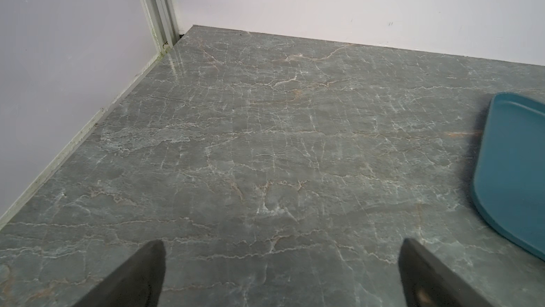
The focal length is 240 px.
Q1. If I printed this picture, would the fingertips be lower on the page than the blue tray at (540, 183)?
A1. Yes.

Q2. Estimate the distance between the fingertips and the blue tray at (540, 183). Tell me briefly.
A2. Close to 29.0cm.

